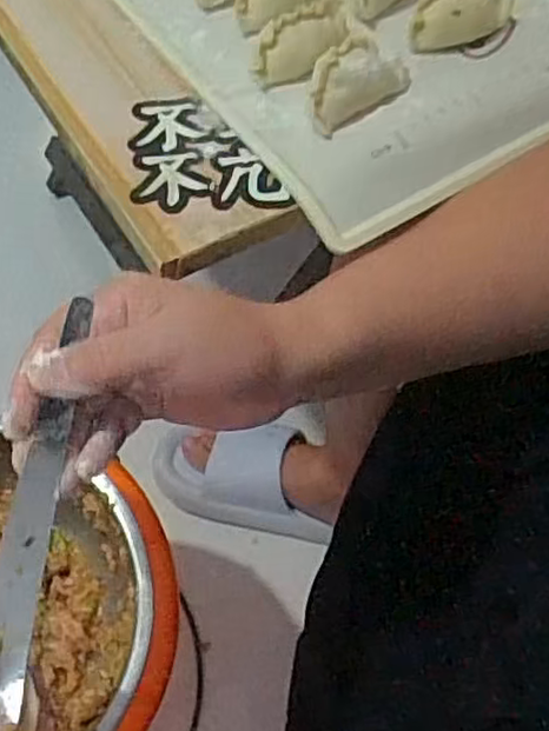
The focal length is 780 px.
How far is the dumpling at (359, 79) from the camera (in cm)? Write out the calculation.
Opposite edges: (313, 122), (407, 68)
Actual span: about 5.2 cm
Span in pixels = sqrt((407 - 313)^2 + (122 - 68)^2) = 108 px
Distance from the camera = focal length * actual span / span in pixels = 780 * 5.2 / 108 = 37.6 cm
